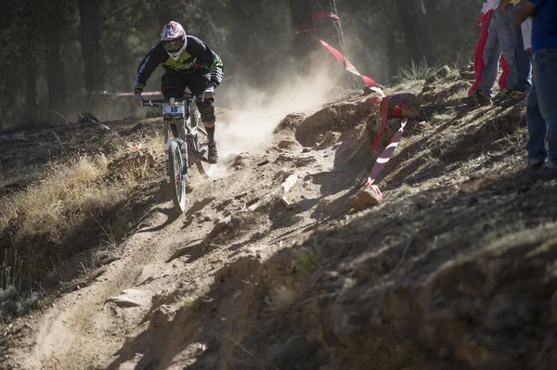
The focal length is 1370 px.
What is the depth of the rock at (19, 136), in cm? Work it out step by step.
Edge pixels: (10, 138), (27, 137)
True size ~ 29.7 cm
Size in pixels = sqrt((27 - 10)**2 + (138 - 137)**2) = 17 px
Distance = focal length * true size / size in pixels = 1370 * 29.7 / 17 = 2393.5 cm
